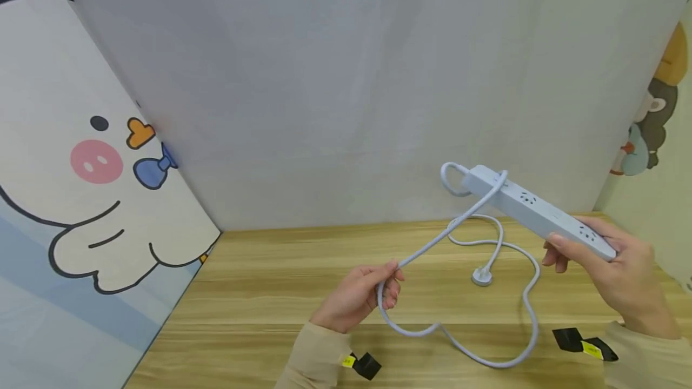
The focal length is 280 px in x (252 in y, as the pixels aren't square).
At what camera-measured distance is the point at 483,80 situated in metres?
0.542

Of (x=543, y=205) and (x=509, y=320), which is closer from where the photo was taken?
(x=543, y=205)

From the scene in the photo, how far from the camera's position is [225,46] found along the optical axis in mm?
573

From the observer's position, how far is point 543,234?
1.013 ft

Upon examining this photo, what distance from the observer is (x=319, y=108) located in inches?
23.66

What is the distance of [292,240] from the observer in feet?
2.359

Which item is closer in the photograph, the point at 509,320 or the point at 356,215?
the point at 509,320

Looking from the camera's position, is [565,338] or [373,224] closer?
[565,338]

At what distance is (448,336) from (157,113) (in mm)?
797

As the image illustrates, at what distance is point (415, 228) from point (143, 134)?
0.654 m

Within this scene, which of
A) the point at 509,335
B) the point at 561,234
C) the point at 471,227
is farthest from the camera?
the point at 471,227

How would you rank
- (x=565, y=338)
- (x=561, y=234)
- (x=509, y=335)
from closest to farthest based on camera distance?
(x=561, y=234), (x=565, y=338), (x=509, y=335)

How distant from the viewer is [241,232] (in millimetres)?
776

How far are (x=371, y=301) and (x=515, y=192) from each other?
0.260 metres

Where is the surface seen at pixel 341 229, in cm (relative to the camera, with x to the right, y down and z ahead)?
(-2.6, 9.9, 72.8)

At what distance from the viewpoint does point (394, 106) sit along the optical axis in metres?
0.583

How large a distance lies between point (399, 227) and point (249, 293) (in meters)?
0.389

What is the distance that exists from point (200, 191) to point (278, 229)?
231mm

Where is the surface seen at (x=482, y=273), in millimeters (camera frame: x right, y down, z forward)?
(264, 173, 554)

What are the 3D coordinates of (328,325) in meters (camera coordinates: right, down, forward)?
(-0.030, 0.195, 0.375)

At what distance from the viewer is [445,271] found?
60.4 cm

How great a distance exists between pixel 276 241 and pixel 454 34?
64.5 centimetres

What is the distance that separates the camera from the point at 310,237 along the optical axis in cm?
72.3
